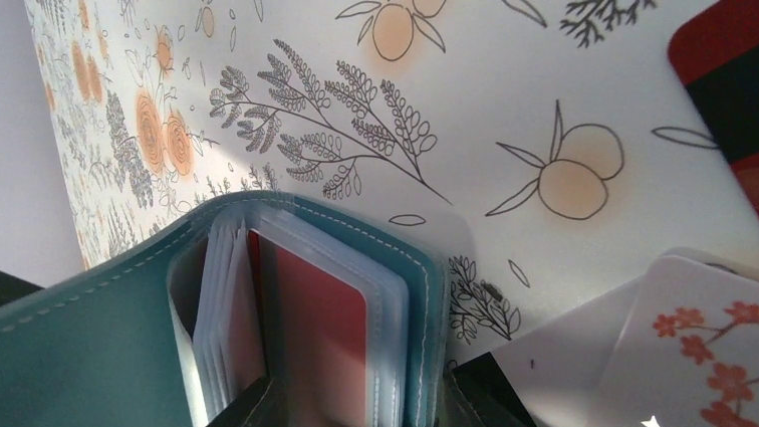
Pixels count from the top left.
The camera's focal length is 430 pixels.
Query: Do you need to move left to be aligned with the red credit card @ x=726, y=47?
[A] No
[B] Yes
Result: A
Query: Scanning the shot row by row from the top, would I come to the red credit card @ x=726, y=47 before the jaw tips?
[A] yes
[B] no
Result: A
